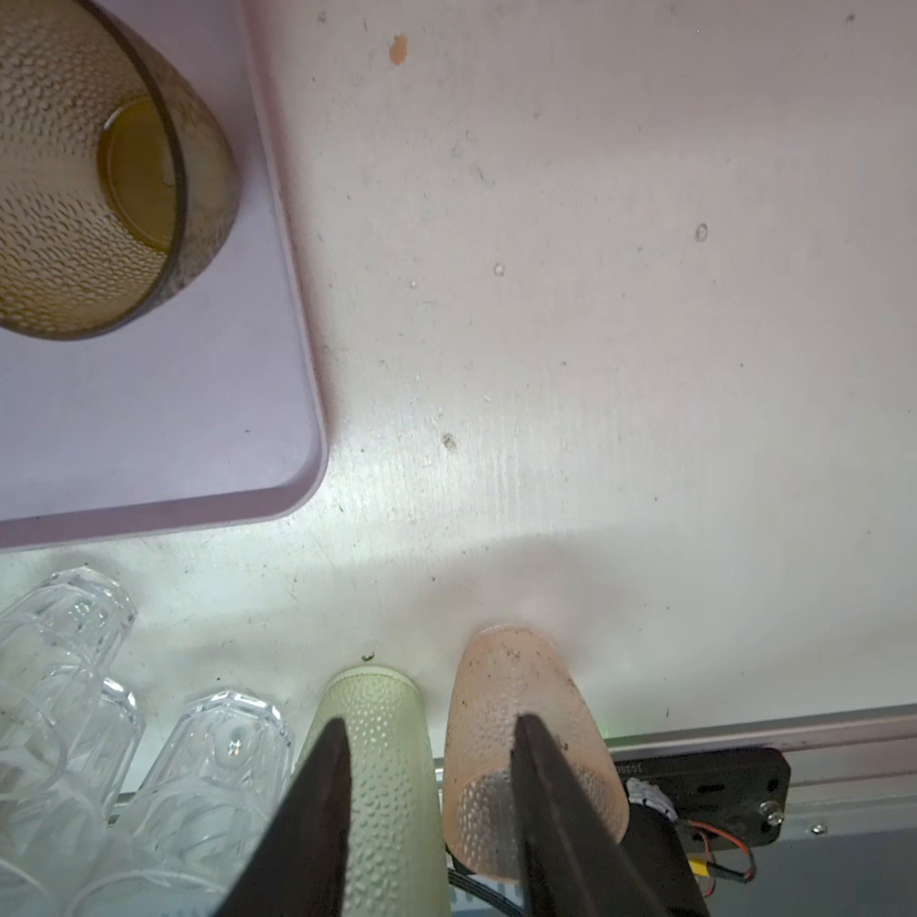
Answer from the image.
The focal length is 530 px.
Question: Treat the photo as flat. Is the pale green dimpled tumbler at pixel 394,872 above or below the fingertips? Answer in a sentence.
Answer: The pale green dimpled tumbler at pixel 394,872 appears below the fingertips in the photo.

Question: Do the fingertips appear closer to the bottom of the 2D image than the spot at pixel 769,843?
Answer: No.

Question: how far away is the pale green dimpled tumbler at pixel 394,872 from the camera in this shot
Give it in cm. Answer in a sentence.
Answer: The distance between the camera and the pale green dimpled tumbler at pixel 394,872 comes out to 19.2 cm.

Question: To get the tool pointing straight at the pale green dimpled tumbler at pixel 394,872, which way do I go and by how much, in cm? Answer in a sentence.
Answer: The sideways and vertical offset from the gripper's axis to the pale green dimpled tumbler at pixel 394,872 is 1.4 cm to the left and 12.7 cm down.

